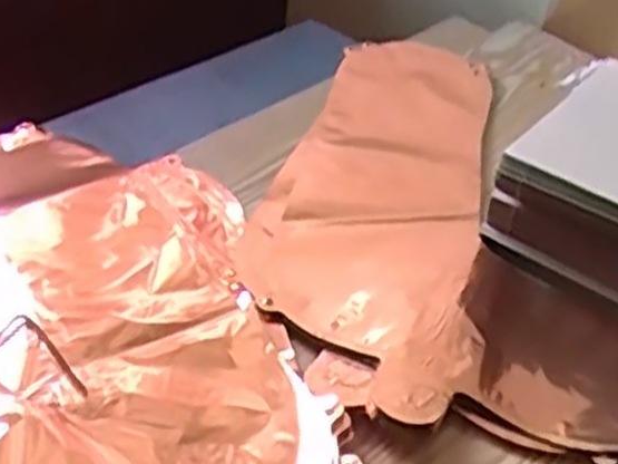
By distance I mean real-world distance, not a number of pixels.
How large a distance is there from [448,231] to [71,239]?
253mm

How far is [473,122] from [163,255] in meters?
0.310

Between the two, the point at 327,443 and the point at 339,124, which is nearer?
the point at 327,443

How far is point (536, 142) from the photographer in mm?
569

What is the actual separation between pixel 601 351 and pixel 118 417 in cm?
28.3

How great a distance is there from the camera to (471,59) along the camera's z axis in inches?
32.23

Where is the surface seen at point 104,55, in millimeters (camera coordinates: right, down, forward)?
(-273, -235, 1161)

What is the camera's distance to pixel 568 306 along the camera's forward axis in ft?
1.830

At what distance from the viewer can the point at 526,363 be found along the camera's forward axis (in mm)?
502

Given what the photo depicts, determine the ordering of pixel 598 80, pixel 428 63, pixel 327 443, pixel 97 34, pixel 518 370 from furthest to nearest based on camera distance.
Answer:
1. pixel 97 34
2. pixel 428 63
3. pixel 598 80
4. pixel 518 370
5. pixel 327 443

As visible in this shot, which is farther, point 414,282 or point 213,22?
point 213,22

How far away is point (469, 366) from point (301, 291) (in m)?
0.111

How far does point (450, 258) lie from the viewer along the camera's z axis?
573 mm

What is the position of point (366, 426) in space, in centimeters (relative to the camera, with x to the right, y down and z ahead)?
(3.0, 10.1, 45.4)

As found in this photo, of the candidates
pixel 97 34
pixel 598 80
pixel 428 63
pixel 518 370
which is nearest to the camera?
pixel 518 370

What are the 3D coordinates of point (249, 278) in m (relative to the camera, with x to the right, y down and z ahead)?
(-0.037, 0.029, 0.540)

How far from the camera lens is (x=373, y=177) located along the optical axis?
2.121 ft

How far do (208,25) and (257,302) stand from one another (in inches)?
29.76

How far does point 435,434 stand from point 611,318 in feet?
0.544

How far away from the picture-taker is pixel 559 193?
0.552 metres

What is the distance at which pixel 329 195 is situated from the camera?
615mm

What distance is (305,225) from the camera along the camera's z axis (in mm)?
587
